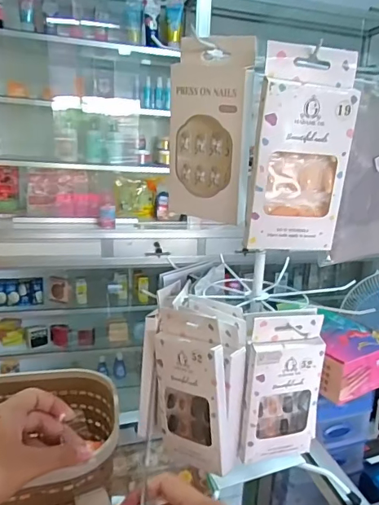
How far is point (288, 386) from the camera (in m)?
0.408
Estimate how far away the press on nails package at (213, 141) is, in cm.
35.9
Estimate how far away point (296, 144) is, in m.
0.322
